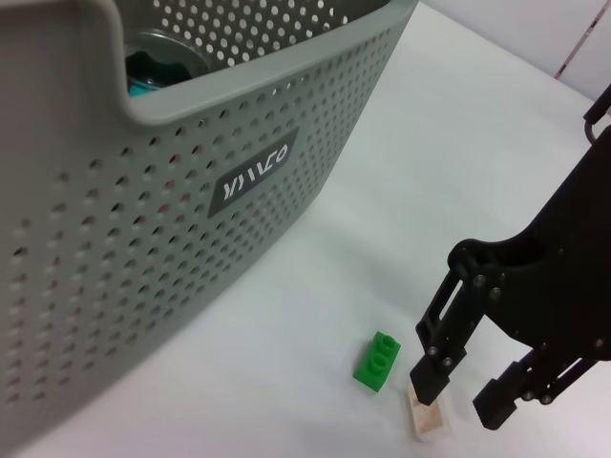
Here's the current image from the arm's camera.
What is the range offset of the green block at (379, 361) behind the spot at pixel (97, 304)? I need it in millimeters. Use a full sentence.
With the spot at pixel (97, 304) set to zero depth, the green block at (379, 361) sits at 115 mm.

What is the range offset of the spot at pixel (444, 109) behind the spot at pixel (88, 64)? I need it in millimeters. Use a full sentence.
With the spot at pixel (88, 64) set to zero depth, the spot at pixel (444, 109) sits at 462 mm.

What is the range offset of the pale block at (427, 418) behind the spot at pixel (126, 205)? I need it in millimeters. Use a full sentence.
With the spot at pixel (126, 205) set to zero depth, the pale block at (427, 418) sits at 132 mm.

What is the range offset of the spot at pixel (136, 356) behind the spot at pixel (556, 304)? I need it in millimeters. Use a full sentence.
With the spot at pixel (556, 304) set to zero depth, the spot at pixel (136, 356) sits at 45 mm.

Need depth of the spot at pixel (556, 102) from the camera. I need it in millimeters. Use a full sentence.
From the viewpoint of this photo, the spot at pixel (556, 102) is 699 mm away.

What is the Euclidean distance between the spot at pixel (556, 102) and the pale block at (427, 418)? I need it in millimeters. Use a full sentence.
The distance separating the spot at pixel (556, 102) and the pale block at (427, 418) is roughly 527 mm.

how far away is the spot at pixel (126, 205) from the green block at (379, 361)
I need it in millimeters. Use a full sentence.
The green block at (379, 361) and the spot at pixel (126, 205) sit about 184 mm from each other.

